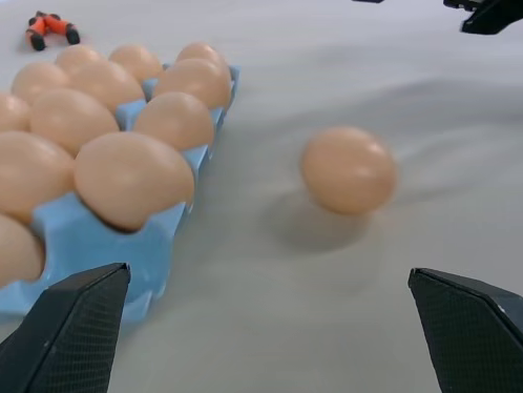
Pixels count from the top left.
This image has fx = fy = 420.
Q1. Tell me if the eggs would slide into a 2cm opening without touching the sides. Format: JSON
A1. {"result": false}

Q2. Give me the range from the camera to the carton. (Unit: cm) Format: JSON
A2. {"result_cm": 14.7}

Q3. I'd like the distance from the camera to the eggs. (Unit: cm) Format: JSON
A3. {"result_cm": 16.7}

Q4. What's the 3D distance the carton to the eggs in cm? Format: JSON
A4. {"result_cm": 10.0}

